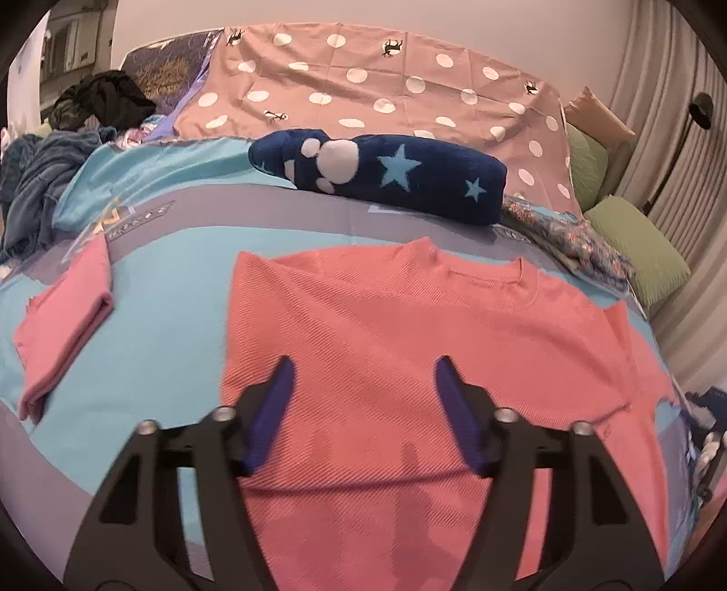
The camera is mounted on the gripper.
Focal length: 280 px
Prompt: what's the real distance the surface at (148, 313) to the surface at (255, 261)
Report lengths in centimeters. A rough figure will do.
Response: 10

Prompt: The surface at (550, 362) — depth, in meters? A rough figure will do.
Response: 0.19

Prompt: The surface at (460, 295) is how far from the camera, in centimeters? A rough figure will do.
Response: 23

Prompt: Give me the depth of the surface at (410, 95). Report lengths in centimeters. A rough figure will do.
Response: 78

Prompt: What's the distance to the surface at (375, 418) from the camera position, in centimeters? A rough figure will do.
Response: 14

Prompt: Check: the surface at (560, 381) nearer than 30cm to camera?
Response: Yes.

